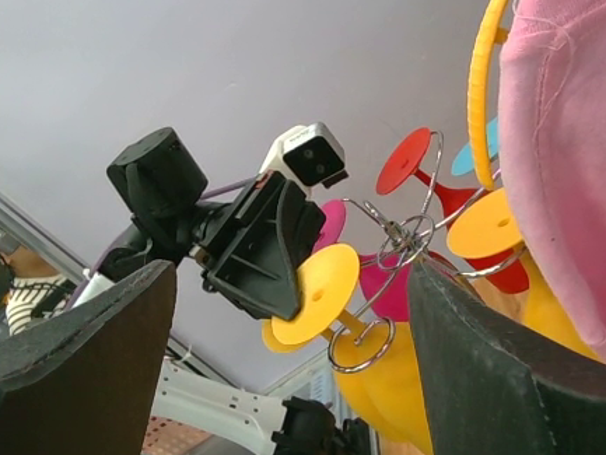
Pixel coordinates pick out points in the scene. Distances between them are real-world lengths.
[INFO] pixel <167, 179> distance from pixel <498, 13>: 319 mm.
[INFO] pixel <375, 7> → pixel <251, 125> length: 252 mm.
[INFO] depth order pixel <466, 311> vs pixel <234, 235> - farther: Pixel <234, 235>.
